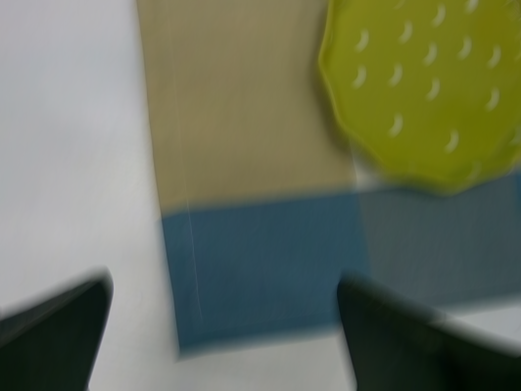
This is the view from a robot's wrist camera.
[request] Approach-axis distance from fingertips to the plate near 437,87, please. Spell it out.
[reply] Two hundred five millimetres.
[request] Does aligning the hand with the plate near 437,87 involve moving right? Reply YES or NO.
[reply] YES.
